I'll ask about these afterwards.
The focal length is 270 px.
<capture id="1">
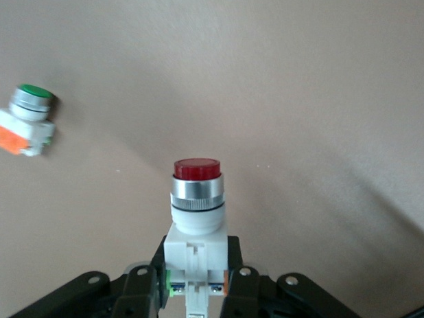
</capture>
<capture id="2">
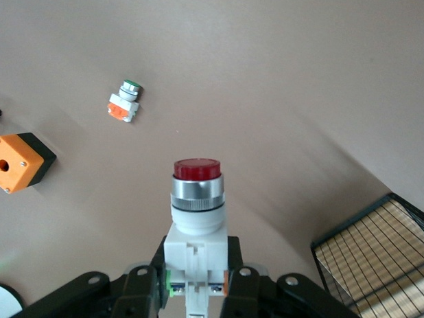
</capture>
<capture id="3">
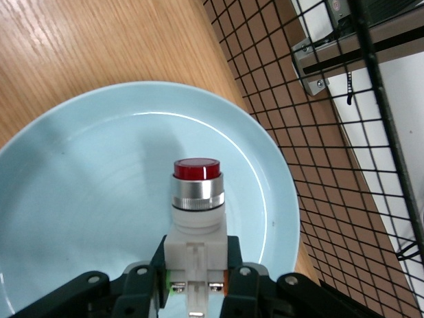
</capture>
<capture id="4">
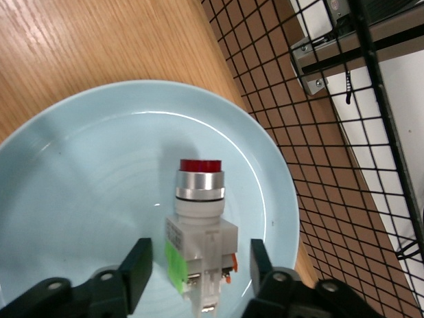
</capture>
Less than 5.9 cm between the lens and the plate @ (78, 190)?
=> Nope
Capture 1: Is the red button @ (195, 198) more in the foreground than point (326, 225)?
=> Yep
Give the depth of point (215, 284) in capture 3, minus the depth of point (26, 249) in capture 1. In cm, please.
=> -17.7 cm
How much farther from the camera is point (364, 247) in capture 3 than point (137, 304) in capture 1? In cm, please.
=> 39.5 cm
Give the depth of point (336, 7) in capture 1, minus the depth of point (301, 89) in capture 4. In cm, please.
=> -19.6 cm
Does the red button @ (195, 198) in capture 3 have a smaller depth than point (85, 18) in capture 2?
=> Yep
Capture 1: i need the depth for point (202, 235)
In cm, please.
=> About 13.2 cm
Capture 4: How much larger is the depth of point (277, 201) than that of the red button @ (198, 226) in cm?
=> About 4.8 cm
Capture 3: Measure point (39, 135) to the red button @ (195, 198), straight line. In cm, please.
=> About 7.8 cm
